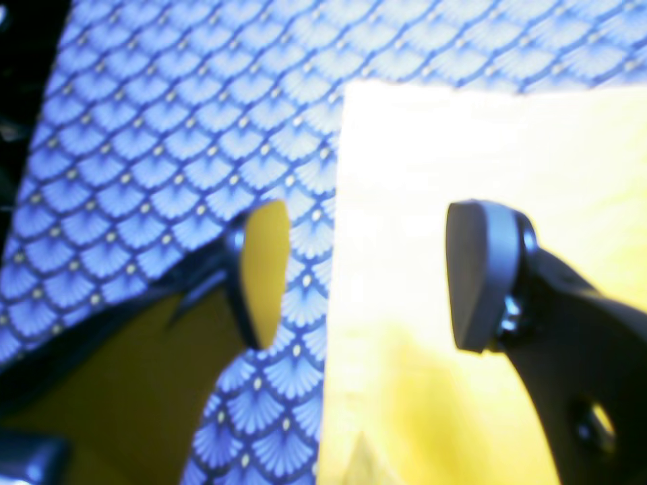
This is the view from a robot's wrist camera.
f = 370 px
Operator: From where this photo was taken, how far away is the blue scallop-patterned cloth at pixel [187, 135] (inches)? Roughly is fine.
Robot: about 10 inches
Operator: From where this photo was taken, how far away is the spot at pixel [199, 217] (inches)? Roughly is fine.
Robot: about 10 inches
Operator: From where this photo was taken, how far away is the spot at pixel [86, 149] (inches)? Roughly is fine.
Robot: about 11 inches
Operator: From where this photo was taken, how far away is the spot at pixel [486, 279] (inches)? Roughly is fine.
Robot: about 3 inches
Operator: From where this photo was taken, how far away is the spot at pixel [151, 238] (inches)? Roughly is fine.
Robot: about 10 inches
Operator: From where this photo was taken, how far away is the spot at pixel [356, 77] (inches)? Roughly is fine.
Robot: about 9 inches
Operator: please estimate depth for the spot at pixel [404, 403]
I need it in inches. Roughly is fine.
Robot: about 8 inches
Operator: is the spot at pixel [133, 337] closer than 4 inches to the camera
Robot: yes
